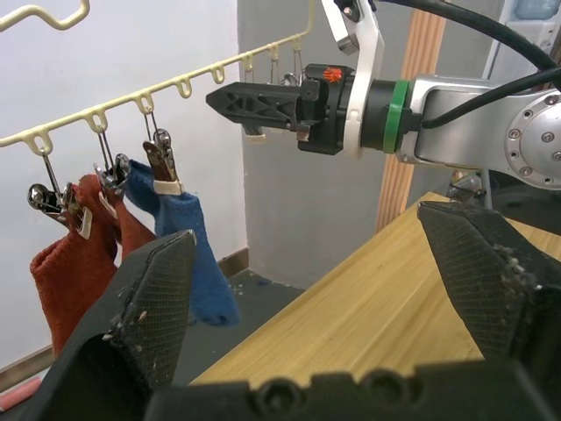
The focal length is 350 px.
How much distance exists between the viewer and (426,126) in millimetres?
219

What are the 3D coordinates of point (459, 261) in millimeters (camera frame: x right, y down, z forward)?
(43, 13, 84)

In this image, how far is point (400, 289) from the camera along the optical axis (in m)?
0.425

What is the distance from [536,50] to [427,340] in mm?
285

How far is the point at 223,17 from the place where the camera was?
92.5 cm

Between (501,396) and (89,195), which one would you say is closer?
(501,396)

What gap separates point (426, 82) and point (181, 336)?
204mm

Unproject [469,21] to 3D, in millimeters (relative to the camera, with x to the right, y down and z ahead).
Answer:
(101, -101, 186)

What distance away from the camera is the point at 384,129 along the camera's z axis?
0.227 meters

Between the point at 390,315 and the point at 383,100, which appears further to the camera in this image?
the point at 390,315

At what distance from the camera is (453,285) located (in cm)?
8.9

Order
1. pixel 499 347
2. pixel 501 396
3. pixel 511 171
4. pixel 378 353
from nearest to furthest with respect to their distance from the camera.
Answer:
pixel 501 396 → pixel 499 347 → pixel 511 171 → pixel 378 353

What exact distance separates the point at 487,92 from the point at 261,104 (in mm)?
137

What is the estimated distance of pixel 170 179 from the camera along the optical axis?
0.242m

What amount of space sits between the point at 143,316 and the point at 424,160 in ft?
0.689

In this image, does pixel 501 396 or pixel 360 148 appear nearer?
pixel 501 396

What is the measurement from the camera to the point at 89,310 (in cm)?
6.6

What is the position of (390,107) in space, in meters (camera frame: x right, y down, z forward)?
(0.068, -0.064, 0.220)

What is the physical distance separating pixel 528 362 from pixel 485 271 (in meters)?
0.018

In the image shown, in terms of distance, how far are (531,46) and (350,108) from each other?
0.102 metres

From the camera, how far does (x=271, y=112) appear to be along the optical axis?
238 mm

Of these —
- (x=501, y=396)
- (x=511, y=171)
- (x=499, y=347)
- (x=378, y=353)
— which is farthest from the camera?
(x=378, y=353)

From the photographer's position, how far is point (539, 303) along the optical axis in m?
0.061
